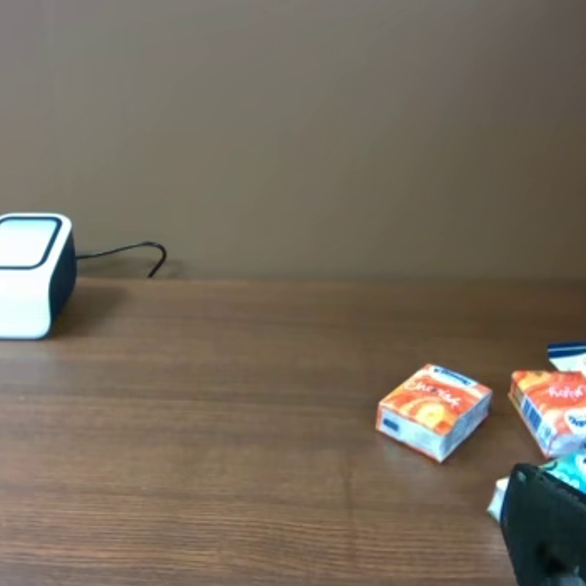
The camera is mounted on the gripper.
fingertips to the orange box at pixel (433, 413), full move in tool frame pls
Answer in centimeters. 12.6 cm right, 15.6 cm down, 22.6 cm forward
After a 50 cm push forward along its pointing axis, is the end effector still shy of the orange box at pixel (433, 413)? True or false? False
